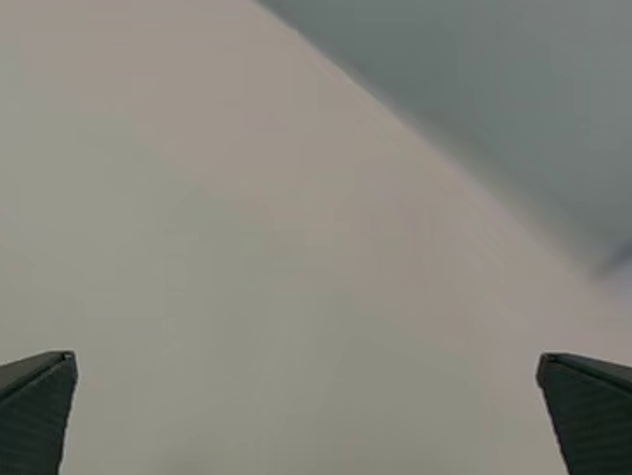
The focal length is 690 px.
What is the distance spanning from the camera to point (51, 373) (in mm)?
86

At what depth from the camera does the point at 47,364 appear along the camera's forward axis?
0.087 metres

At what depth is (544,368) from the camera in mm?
104

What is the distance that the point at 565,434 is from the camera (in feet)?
0.318
